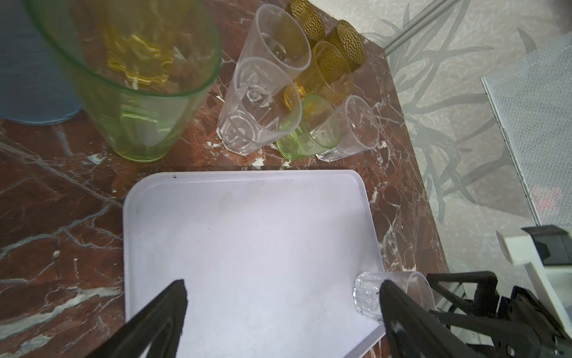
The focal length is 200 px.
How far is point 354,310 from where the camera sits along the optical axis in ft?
1.072

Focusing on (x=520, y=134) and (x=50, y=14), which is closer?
(x=50, y=14)

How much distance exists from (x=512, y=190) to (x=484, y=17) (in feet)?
1.419

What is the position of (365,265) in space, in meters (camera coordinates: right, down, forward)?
(0.148, 0.149, 0.367)

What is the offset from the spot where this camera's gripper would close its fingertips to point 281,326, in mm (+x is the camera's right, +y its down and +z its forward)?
(-3, 124, 156)

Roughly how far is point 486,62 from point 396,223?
48.5 centimetres

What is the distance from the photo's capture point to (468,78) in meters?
0.566

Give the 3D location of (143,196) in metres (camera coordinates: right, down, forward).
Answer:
(-0.140, 0.017, 0.199)

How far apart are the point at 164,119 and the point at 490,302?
0.422 m

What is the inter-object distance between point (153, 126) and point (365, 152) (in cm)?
43.1

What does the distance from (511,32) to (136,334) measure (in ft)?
2.786

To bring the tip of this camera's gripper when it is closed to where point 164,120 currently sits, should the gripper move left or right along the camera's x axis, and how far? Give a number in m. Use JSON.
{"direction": "left", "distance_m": 0.076}

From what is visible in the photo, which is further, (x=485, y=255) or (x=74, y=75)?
(x=485, y=255)

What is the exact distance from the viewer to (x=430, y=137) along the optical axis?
0.643 metres

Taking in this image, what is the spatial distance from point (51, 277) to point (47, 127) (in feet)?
0.388

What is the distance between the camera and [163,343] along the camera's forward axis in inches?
3.12

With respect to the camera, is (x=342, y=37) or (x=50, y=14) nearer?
(x=50, y=14)

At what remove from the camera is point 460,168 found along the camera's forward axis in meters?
0.591

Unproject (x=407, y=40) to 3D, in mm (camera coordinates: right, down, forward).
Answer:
(413, -432, 674)

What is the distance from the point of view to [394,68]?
71.3 centimetres

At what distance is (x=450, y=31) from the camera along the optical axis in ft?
1.933

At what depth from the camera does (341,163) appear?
40.4cm

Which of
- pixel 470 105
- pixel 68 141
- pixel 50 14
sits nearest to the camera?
pixel 50 14

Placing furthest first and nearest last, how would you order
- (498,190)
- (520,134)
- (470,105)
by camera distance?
1. (470,105)
2. (498,190)
3. (520,134)

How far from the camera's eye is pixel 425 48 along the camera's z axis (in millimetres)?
640

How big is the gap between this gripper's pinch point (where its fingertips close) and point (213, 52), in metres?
0.139

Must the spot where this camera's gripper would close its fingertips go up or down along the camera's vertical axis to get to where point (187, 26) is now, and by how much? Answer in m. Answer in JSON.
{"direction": "up", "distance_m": 0.148}
